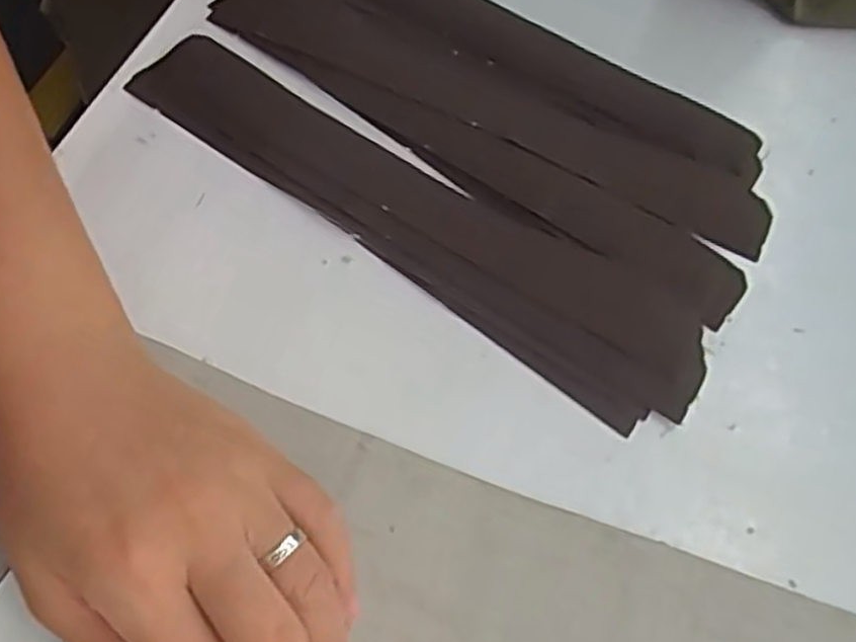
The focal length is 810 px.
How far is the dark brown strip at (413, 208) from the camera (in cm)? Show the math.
Edges: (178, 42), (692, 399)
Real size ≈ 26.4 cm
Size in the image = √((692 − 178)² + (399 − 42)²) = 626 px
Distance = focal length × real size / size in the image = 810 × 26.4 / 626 = 34.2 cm
